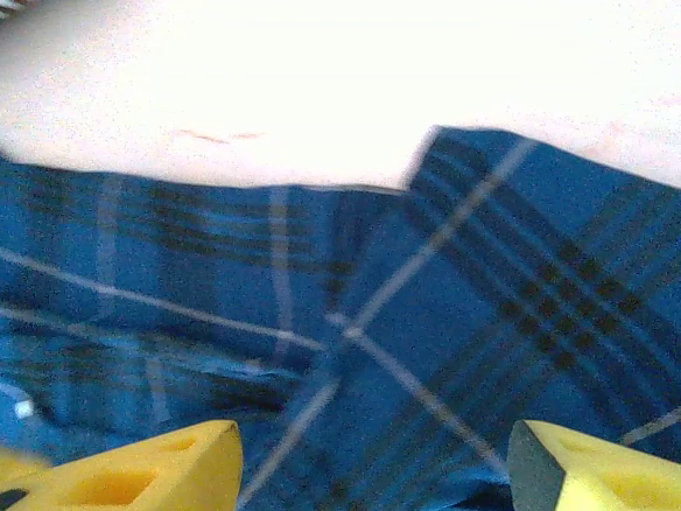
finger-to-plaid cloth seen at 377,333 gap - 8.5 centimetres
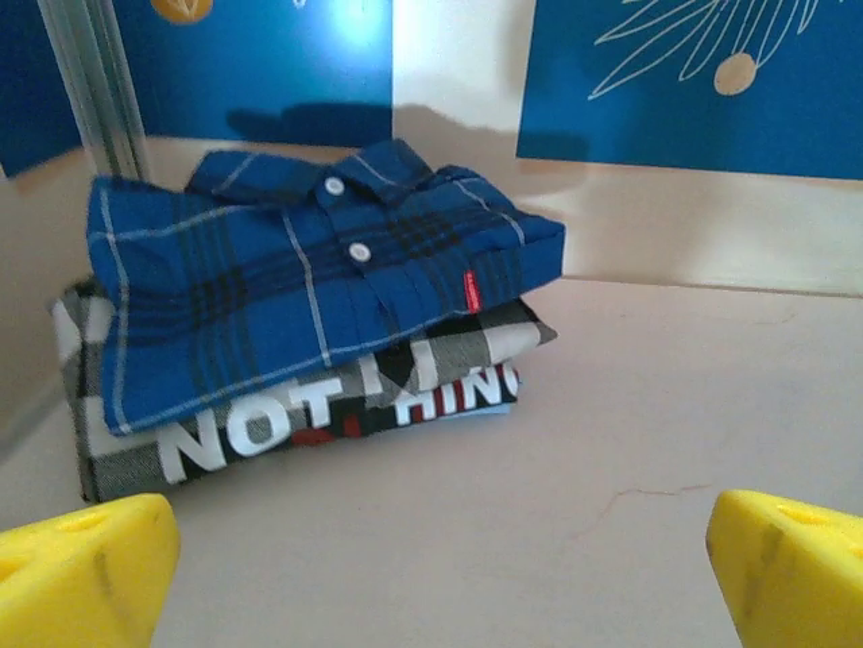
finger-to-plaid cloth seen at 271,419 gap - 22.6 centimetres
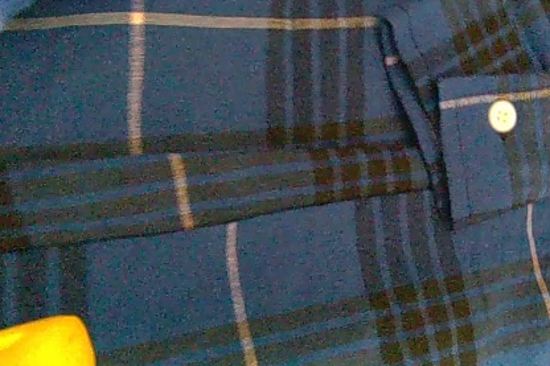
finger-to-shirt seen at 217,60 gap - 10.9 centimetres
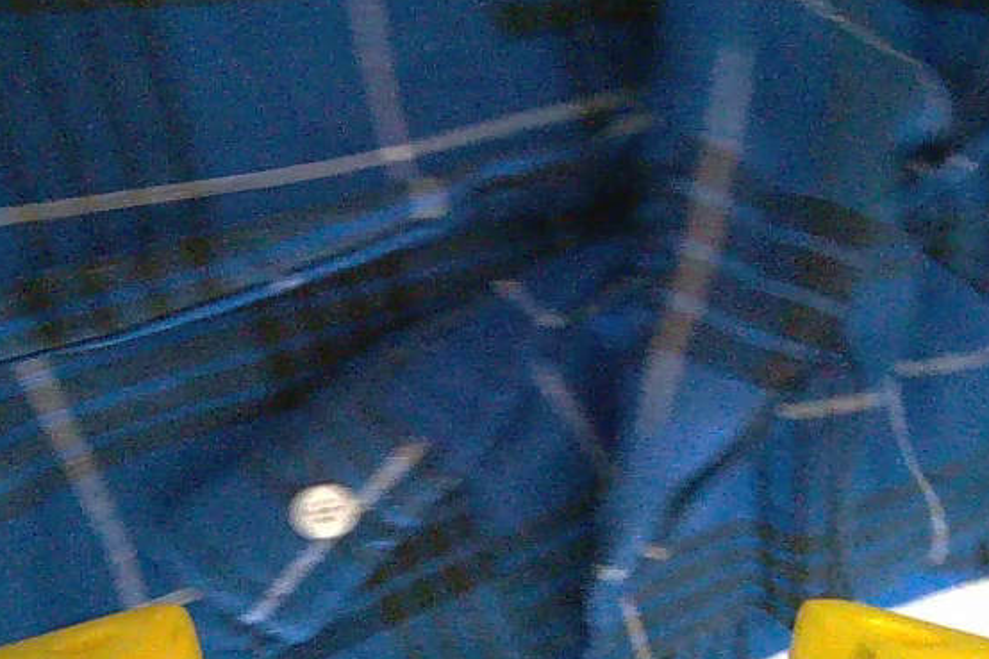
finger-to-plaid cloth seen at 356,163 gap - 11.4 centimetres
